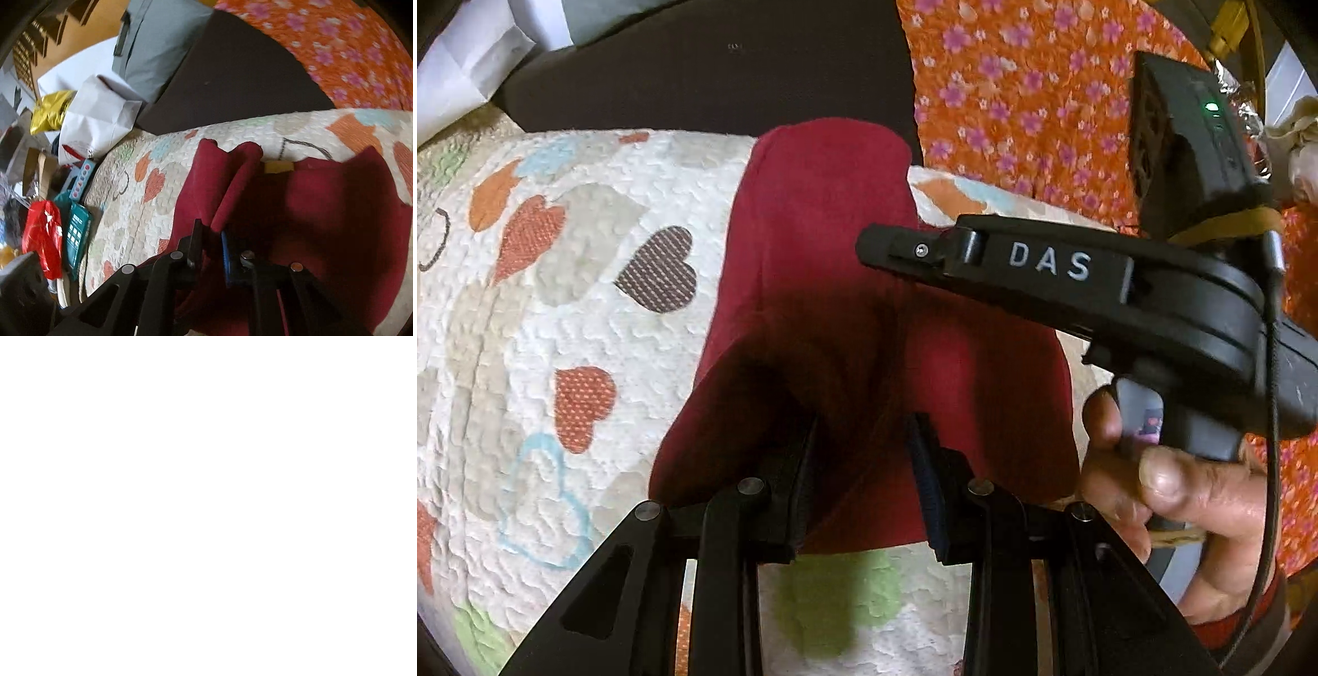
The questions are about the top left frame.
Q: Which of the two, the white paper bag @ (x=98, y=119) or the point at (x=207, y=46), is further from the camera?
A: the white paper bag @ (x=98, y=119)
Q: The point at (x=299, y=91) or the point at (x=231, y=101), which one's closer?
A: the point at (x=299, y=91)
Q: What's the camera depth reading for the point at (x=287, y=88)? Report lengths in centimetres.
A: roughly 23.8 cm
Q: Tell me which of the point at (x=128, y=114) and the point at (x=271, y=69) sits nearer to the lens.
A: the point at (x=271, y=69)
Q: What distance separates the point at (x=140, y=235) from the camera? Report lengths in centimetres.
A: roughly 35.2 cm
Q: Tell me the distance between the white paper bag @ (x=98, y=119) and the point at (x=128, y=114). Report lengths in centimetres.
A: roughly 13.1 cm
